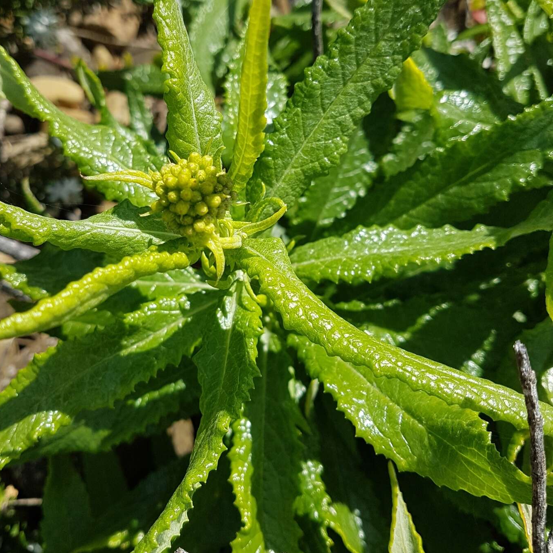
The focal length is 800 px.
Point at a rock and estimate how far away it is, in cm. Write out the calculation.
Position in the image: (59, 90)
Edges: (32, 78), (84, 99)
Span in the image = √((84 − 32)² + (99 − 78)²) = 56 px
Physical span ≈ 3.5 cm
Distance = focal length × physical span / span in the image = 800 × 3.5 / 56 = 50.0 cm
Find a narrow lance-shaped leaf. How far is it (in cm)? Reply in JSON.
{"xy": [168, 19], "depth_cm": 25.1}
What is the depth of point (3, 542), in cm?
37.5
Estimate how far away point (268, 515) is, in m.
0.294
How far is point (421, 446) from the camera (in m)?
0.267
